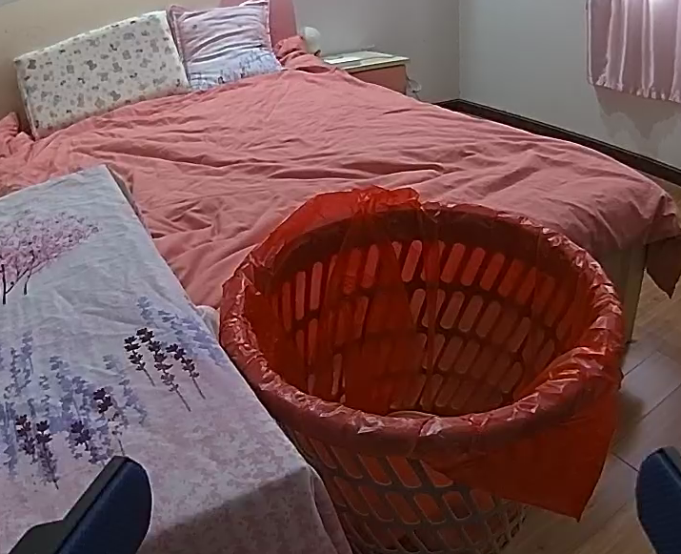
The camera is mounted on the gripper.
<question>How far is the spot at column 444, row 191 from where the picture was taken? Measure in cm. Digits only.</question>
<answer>113.3</answer>
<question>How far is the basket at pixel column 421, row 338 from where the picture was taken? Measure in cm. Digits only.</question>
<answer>55.1</answer>
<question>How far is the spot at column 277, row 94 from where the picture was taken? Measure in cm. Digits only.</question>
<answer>203.0</answer>
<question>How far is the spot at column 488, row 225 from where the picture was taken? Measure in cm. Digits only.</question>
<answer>48.2</answer>
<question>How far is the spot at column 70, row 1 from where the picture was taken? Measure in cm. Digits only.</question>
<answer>203.8</answer>
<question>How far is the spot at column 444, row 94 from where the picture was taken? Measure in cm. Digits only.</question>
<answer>329.8</answer>
